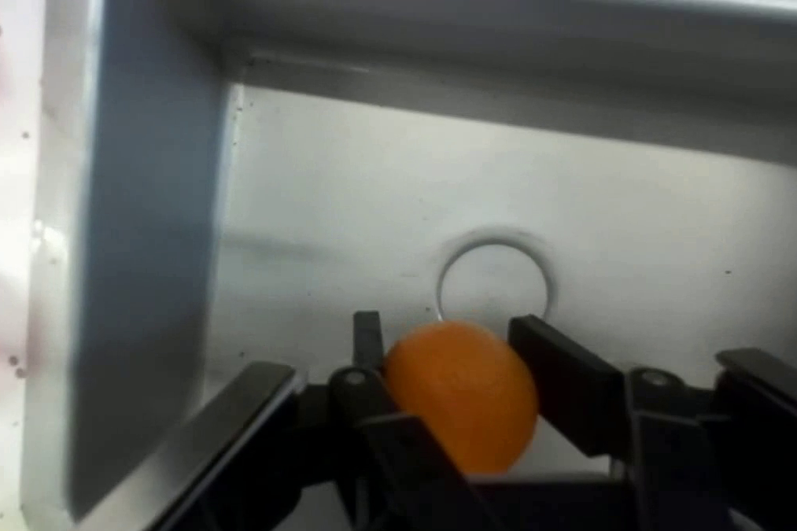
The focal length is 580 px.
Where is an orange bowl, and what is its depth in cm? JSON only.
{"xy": [462, 402], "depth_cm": 13.1}
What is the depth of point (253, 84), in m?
0.207
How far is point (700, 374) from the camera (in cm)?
19.3
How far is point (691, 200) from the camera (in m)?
0.187
